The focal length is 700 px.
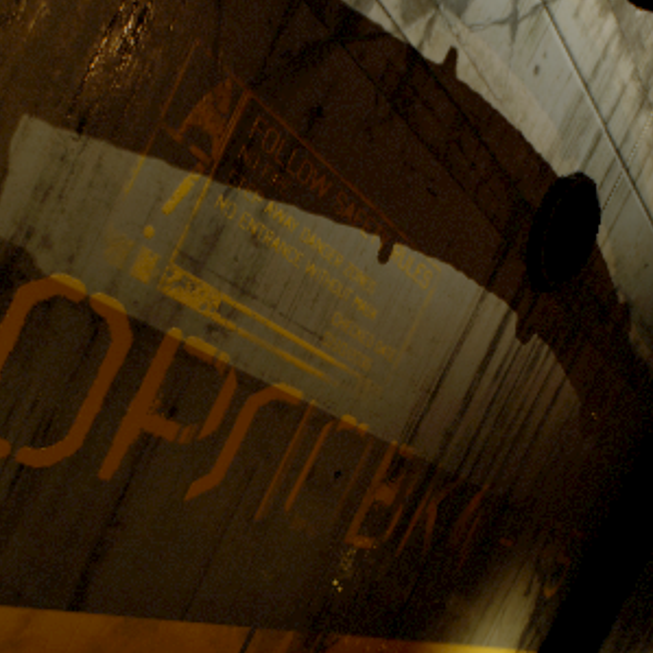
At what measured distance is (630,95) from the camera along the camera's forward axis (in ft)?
18.0

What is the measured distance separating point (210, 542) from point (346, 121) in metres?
2.27

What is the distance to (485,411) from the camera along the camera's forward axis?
5.35m

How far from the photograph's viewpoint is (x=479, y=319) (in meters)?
4.92

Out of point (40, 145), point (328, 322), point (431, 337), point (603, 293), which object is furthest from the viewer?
point (603, 293)

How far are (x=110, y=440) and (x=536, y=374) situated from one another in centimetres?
377

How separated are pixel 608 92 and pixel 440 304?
2007 mm

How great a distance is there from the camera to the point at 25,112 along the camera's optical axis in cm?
249

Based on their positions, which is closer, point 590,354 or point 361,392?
point 361,392

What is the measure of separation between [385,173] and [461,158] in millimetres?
653

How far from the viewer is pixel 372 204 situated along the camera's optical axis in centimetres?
387

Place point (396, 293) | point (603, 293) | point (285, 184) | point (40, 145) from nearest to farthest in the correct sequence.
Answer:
point (40, 145) → point (285, 184) → point (396, 293) → point (603, 293)

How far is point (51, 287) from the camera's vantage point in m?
2.69

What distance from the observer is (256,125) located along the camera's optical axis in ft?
10.5

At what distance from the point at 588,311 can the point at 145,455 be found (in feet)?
13.8

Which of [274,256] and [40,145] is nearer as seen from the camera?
[40,145]

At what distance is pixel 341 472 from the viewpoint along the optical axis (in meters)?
4.30

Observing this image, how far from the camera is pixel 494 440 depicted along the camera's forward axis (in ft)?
18.3

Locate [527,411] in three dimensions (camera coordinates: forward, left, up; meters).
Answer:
(5.82, -1.62, -0.73)

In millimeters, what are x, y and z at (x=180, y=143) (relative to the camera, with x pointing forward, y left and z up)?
(2958, 611, 730)

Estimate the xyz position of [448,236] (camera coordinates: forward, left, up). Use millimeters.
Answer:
(4424, -719, 505)

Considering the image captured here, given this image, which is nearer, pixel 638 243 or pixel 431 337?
pixel 431 337

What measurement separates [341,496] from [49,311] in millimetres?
2350
